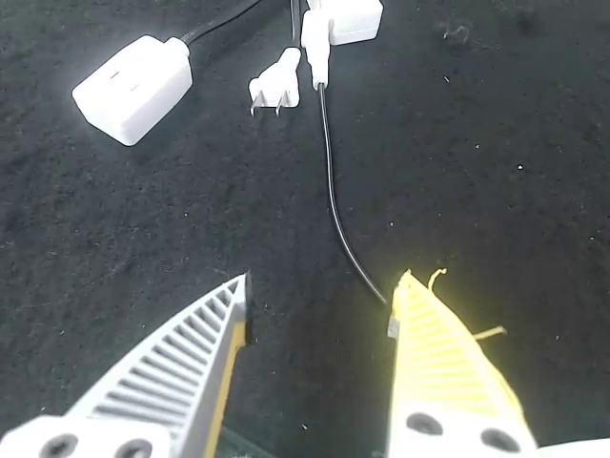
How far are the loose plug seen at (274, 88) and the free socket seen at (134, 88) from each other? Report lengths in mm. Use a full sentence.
The estimated distance from the free socket seen at (134, 88) to the loose plug seen at (274, 88) is 66 mm.

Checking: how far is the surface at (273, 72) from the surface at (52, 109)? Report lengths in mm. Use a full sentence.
As the crow flies, the surface at (273, 72) to the surface at (52, 109) is 109 mm.

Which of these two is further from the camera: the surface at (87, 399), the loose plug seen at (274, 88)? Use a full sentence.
Between the loose plug seen at (274, 88) and the surface at (87, 399), the one that lies farther from the camera is the loose plug seen at (274, 88).

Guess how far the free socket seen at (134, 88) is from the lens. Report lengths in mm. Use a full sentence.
Relative to the camera, the free socket seen at (134, 88) sits at a depth of 195 mm.

